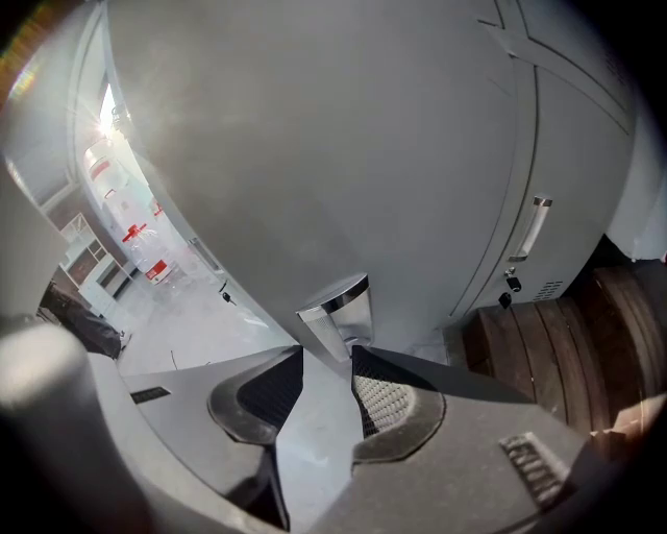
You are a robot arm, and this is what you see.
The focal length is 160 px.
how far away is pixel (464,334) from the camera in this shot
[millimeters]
roughly 316 millimeters

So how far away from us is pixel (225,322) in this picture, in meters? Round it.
roughly 0.51 meters

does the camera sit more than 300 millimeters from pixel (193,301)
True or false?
true

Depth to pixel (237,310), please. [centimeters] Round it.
roughly 55 centimeters

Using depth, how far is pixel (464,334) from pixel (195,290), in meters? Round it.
roughly 1.20 meters

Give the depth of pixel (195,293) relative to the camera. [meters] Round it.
roughly 0.70 meters

